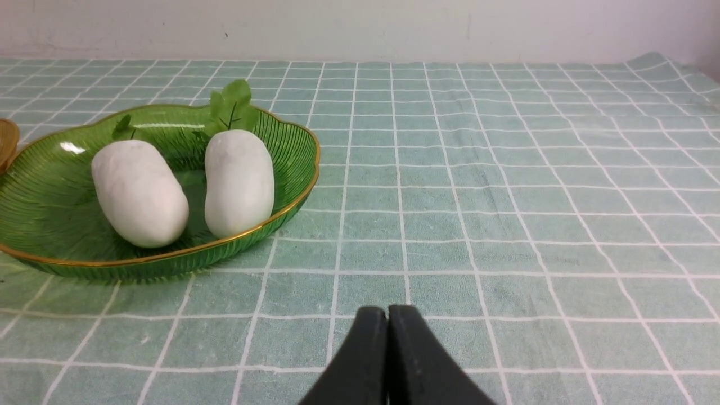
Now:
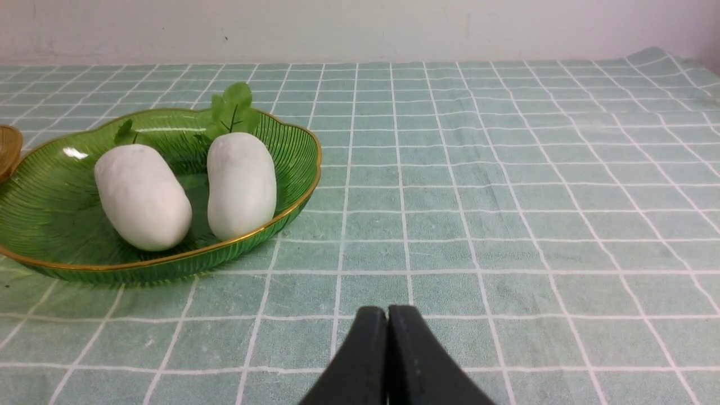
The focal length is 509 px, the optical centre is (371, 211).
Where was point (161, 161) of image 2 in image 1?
[158, 157]
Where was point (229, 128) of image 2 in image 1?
[228, 125]
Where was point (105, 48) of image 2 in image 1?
[104, 42]
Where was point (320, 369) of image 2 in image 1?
[318, 368]
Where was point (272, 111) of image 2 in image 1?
[271, 109]
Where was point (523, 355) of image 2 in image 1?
[520, 356]
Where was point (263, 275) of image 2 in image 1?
[260, 274]
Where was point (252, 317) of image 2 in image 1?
[248, 315]
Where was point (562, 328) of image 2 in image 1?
[559, 330]
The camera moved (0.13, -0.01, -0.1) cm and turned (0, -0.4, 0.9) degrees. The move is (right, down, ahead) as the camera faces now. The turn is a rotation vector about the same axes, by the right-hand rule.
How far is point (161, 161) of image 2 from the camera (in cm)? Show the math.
Same point in image 1: (158, 157)
Lens distortion: small
Without the rotation = (158, 157) rotated by (0, 0.4, -0.9) degrees = (161, 160)
Shift in y = 160 - 161 = -1 px, too small to triangulate
Estimated depth: about 39.0 cm
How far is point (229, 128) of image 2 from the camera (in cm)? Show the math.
Same point in image 1: (228, 125)
Lens distortion: small
Without the rotation = (228, 125) rotated by (0, 0.4, -0.9) degrees = (230, 127)
Shift in x = 230 - 229 = 1 px, too small to triangulate
Estimated depth: about 46.6 cm
